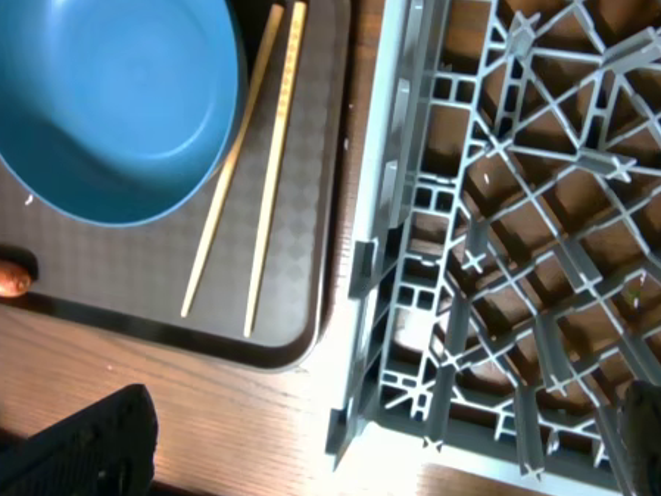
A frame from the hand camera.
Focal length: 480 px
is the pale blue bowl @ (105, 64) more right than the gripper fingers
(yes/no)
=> no
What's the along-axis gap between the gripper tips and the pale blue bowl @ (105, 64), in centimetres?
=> About 29.3 centimetres along the axis.
